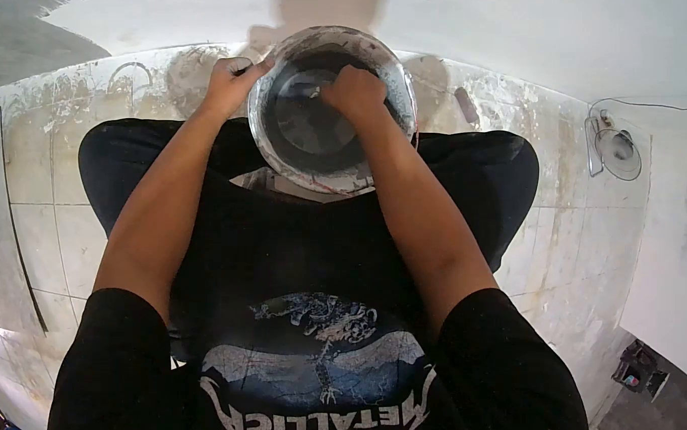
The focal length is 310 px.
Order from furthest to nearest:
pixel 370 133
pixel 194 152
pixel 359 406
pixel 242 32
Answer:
pixel 242 32
pixel 370 133
pixel 194 152
pixel 359 406

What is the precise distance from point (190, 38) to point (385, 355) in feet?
3.257

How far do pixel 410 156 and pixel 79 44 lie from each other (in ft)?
3.414

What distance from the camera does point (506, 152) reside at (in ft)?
1.496

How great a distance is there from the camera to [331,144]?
0.676 m

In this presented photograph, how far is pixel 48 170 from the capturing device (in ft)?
2.494

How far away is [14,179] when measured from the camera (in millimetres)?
713

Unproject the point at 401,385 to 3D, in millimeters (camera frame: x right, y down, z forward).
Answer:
(55, 147, 238)

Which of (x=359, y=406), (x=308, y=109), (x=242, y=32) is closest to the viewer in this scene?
(x=359, y=406)

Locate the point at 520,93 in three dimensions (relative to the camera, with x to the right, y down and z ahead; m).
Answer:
(0.744, -0.474, 1.047)

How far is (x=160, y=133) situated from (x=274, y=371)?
396mm

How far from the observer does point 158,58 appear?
79.6 cm

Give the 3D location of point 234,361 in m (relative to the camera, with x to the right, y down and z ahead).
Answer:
(-0.096, 0.136, 0.249)

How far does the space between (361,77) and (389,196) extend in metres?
0.199

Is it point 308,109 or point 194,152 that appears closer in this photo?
point 194,152

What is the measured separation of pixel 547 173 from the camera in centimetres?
113.0

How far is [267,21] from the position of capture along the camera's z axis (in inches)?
28.33

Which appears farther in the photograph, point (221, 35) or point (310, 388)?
point (221, 35)

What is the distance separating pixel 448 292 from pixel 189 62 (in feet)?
3.181

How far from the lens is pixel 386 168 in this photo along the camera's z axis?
404mm

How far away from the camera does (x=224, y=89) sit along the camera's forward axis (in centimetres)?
40.0

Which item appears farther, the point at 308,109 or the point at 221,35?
the point at 221,35

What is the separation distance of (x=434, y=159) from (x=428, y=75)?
0.595 m
